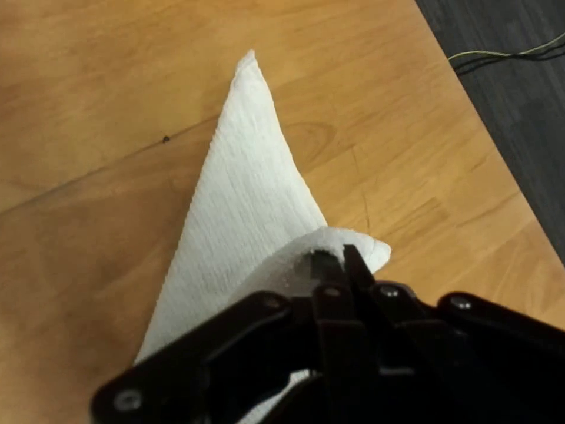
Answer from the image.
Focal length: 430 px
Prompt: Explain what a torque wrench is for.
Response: A torque wrench tightens bolts or nuts to a specific torque.

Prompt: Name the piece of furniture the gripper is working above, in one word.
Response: Table

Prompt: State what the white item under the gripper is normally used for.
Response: A cloth like this is normally used for wiping or drying things.

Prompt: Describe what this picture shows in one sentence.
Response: A black robotic gripper is holding part of a folded white cloth on a wooden table, with a dark floor and some thin cables visible in the corner.

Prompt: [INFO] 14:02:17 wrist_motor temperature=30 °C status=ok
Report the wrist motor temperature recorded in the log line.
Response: 30 °C

Prompt: What is the distance between the camera and the cloth at (x=244, y=194) (m)?
Response: roughly 0.330 meters

